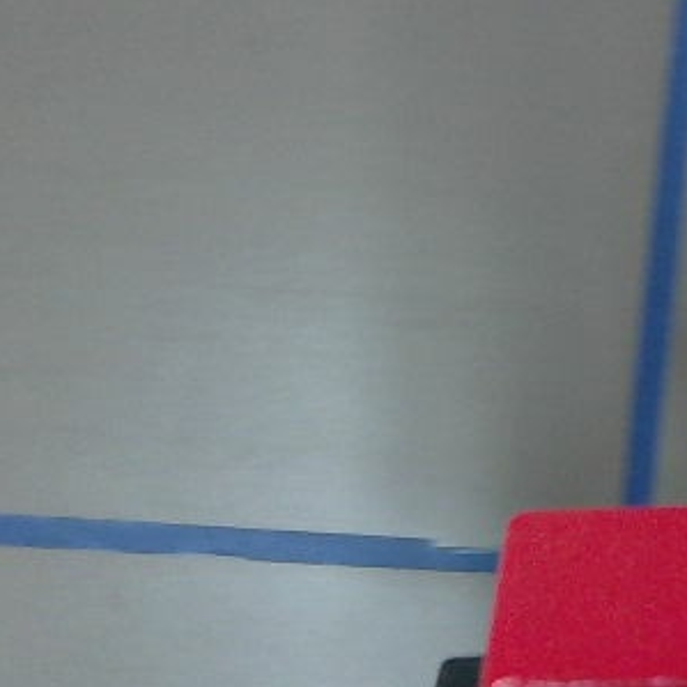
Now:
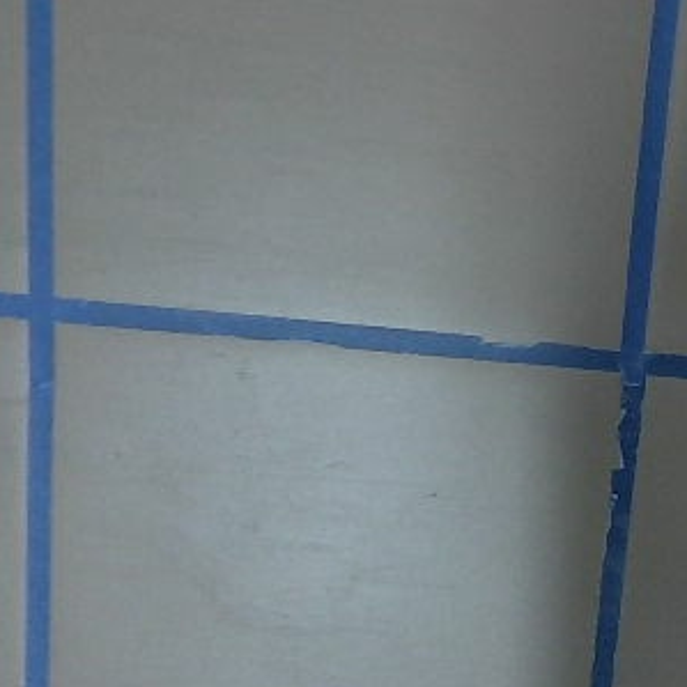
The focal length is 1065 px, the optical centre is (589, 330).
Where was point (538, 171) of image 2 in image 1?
[507, 319]
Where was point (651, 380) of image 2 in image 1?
hidden
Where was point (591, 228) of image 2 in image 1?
[580, 391]
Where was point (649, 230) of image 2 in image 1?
[656, 391]
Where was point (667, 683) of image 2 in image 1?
out of view
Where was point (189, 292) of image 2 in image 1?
[60, 493]
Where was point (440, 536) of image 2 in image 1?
out of view
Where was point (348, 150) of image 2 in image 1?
[257, 302]
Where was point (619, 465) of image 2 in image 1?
out of view
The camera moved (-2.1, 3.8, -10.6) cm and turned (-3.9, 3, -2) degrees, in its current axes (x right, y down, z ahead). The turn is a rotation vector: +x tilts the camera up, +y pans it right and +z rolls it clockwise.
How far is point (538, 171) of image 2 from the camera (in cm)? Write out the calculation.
Match in image 1: (507, 319)
Lens distortion: small
Without the rotation = (507, 319) rotated by (3.9, -3, 2) degrees = (452, 242)
Shift in x = 452 - 538 = -86 px
Pixels from centre = 452 - 589 = -137 px
Depth = (focal length * move right - pixels from centre * move ahead) / shift = (1065 * (-2.1) - (-137) * (-10.6)) / (-86) = (-2236.5 - 1452.2) / (-86) = -3688.7 / (-86) = 42.9 cm
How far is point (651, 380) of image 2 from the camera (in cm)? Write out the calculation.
Match in image 1: hidden, so can't triangulate
Estimated depth: about 44.4 cm
